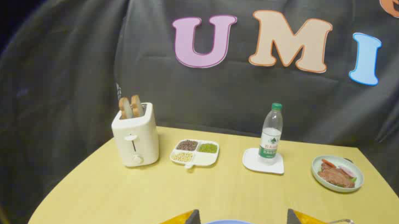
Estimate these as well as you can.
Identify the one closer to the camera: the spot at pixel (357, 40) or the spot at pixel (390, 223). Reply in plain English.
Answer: Out of the spot at pixel (357, 40) and the spot at pixel (390, 223), closest to the camera is the spot at pixel (390, 223).
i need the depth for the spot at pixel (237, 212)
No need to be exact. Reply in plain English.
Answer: Seen from the camera, the spot at pixel (237, 212) lies at a depth of 0.35 m.
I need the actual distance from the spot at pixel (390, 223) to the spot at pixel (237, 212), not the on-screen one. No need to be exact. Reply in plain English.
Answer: The vector from the spot at pixel (390, 223) to the spot at pixel (237, 212) has a length of 0.47 m.
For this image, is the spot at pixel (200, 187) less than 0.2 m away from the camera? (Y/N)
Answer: N.
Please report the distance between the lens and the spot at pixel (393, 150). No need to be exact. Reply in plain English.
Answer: Seen from the camera, the spot at pixel (393, 150) lies at a depth of 0.54 m.
